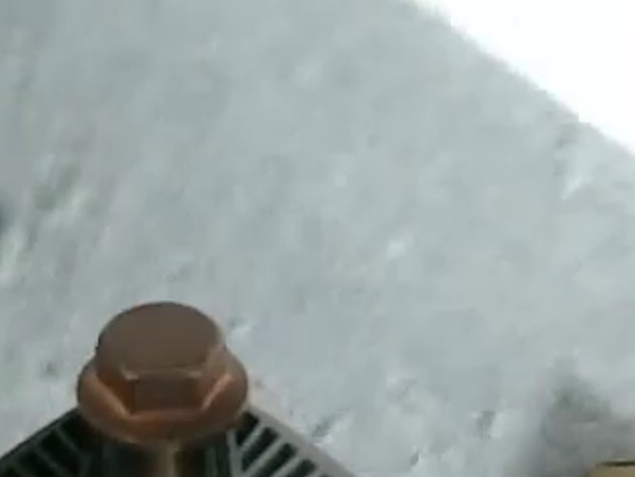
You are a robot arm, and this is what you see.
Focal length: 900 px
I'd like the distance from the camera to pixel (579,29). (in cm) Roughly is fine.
44 cm.

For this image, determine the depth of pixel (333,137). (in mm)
417 mm.

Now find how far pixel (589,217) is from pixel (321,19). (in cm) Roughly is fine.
16 cm.

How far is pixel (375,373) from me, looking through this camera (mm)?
389 mm.

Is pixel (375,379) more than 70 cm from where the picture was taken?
No.

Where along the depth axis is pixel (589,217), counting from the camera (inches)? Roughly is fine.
18 in.

